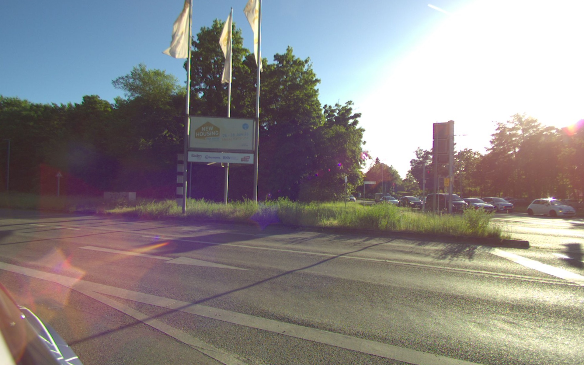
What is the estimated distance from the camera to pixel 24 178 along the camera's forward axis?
5246 centimetres

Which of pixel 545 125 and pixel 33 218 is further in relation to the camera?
pixel 545 125

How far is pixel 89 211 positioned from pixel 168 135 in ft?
76.8

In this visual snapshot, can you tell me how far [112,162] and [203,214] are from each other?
34363 mm

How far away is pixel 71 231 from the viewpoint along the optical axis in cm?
1007

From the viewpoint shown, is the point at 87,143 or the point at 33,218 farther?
the point at 87,143

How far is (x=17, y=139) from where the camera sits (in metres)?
49.7

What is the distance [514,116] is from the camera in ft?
220

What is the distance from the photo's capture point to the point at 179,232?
9825 millimetres

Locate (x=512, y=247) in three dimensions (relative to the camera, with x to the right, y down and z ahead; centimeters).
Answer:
(584, 166, 789)

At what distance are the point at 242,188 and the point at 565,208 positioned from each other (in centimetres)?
2823

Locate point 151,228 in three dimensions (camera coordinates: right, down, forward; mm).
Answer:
(-5002, 1669, 11154)

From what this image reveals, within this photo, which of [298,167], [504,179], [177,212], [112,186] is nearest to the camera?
[177,212]

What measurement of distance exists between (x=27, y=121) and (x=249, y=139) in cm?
5661

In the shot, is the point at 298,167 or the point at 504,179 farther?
the point at 504,179

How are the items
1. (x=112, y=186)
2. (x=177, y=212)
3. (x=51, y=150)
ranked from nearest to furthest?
(x=177, y=212)
(x=112, y=186)
(x=51, y=150)

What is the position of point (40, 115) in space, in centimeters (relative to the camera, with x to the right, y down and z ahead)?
(-4286, -1116, 5259)

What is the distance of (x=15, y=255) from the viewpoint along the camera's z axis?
6675mm

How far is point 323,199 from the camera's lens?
34.0 metres

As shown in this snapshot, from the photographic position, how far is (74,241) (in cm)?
846

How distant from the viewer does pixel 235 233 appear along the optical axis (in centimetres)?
993

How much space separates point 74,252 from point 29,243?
2226mm

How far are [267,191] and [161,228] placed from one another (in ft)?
73.6
